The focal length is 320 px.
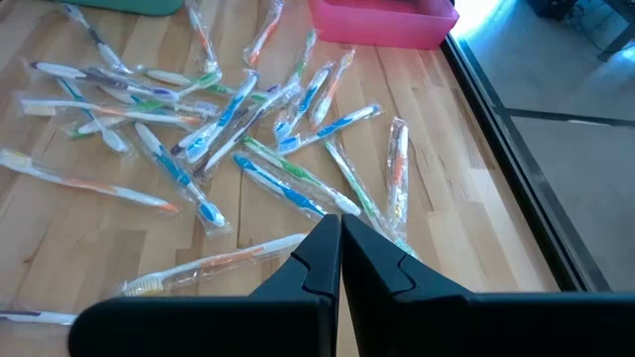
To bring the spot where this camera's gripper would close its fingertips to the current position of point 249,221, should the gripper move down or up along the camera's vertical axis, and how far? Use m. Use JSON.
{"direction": "down", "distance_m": 0.030}

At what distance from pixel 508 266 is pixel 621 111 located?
8.851ft

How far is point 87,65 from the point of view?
426mm

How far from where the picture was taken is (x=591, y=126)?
205.2 centimetres

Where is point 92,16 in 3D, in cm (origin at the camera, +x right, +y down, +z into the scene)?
(-34.0, -24.3, 48.7)

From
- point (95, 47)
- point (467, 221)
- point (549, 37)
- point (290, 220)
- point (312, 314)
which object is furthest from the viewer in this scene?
point (549, 37)

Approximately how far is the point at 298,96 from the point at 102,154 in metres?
0.25

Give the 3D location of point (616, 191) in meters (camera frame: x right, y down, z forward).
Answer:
(1.637, 0.088, 1.740)

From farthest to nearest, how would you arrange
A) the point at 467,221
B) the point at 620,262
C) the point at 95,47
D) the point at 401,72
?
the point at 620,262 → the point at 401,72 → the point at 95,47 → the point at 467,221

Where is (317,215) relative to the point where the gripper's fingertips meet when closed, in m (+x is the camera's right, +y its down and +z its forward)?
(-0.009, 0.024, 0.240)

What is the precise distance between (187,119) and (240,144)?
7.1 cm

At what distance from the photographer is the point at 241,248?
0.32 meters

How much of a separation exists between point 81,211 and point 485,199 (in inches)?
18.23

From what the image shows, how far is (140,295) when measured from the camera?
0.905ft

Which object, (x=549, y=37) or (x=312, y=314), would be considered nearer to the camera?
(x=312, y=314)

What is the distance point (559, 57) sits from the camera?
8.260 ft

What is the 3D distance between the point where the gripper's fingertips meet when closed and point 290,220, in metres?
0.24

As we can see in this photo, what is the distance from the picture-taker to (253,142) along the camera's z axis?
0.39 metres

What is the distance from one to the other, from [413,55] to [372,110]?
19.5cm

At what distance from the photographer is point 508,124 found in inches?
75.45

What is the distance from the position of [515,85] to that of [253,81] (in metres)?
2.31

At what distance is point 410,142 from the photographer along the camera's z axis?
0.45 meters

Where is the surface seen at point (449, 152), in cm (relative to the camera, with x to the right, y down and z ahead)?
(18.9, -3.4, 45.6)

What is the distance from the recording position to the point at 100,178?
0.34 m

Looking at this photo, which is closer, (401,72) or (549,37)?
(401,72)

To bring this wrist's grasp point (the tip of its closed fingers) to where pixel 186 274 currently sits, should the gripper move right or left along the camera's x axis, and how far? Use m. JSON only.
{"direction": "left", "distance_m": 0.130}

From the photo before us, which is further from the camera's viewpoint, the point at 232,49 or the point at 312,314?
the point at 232,49
